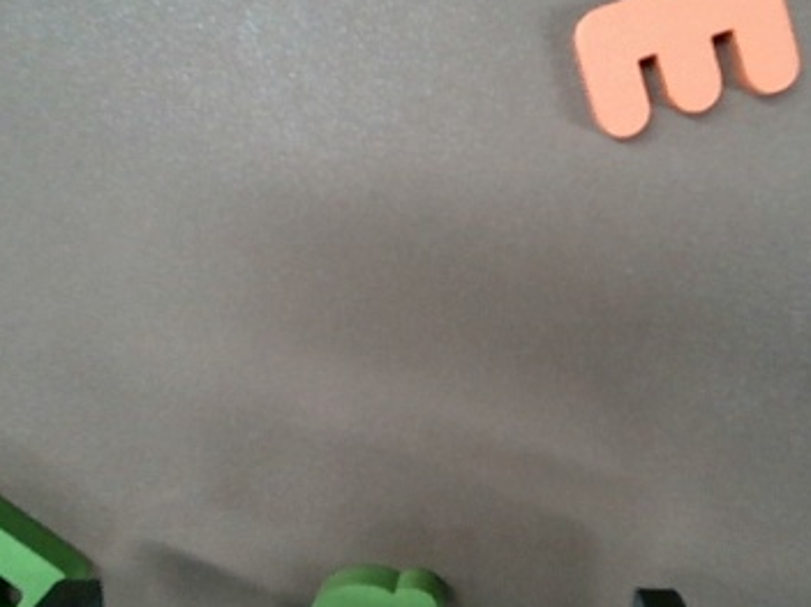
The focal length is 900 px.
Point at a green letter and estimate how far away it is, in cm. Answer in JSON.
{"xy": [359, 598], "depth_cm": 15.6}
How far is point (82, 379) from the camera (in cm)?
16.1
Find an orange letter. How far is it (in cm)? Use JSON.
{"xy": [666, 26], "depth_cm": 13.8}
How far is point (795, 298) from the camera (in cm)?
15.0
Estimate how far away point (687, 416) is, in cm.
15.4
